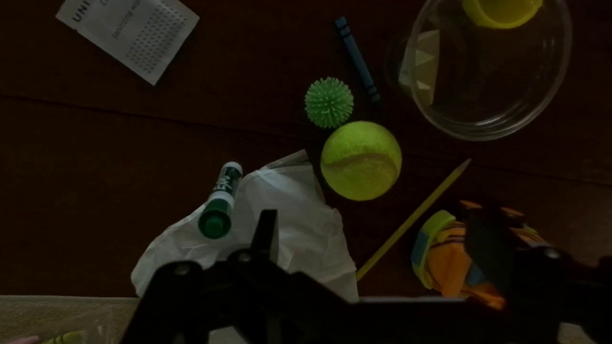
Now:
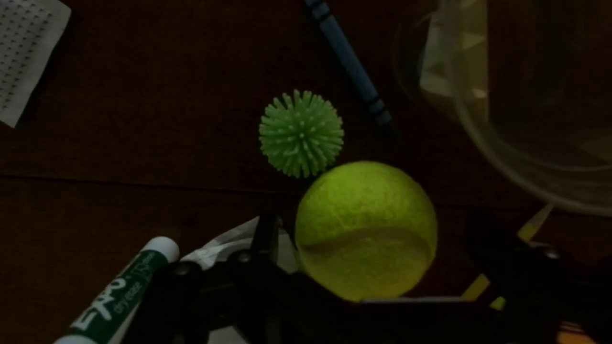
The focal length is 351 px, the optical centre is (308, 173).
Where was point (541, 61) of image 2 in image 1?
[467, 71]
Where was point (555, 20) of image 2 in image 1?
[476, 49]
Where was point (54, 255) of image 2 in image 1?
[165, 168]
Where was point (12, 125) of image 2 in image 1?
[153, 84]
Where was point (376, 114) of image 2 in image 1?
[371, 95]
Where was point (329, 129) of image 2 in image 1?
[347, 101]
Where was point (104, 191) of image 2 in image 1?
[202, 130]
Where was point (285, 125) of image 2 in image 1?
[323, 96]
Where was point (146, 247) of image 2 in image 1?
[225, 166]
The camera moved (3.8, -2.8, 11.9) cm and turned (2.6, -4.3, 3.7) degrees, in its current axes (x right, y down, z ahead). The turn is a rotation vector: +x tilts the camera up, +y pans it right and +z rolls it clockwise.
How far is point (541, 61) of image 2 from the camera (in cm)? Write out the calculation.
Match in image 1: (467, 71)
Lens distortion: small
Corrected for the turn = (467, 71) rotated by (-2.6, 4.3, -3.7) degrees = (491, 74)
Parallax in x = 491 - 541 = -50 px
Pixels from centre = 491 - 308 = 183 px
Depth = (focal length * move right - pixels from centre * move ahead) / parallax = (351 * 3.8 - 183 * 11.9) / (-50) = (1333.8 - 2177.7) / (-50) = -843.9 / (-50) = 16.9 cm
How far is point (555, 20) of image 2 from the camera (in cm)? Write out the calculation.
Match in image 1: (476, 49)
Lens distortion: small
Corrected for the turn = (476, 49) rotated by (-2.6, 4.3, -3.7) degrees = (498, 51)
Parallax in x = 498 - 555 = -57 px
Pixels from centre = 498 - 308 = 190 px
Depth = (focal length * move right - pixels from centre * move ahead) / parallax = (351 * 3.8 - 190 * 11.9) / (-57) = (1333.8 - 2261) / (-57) = -927.2 / (-57) = 16.3 cm
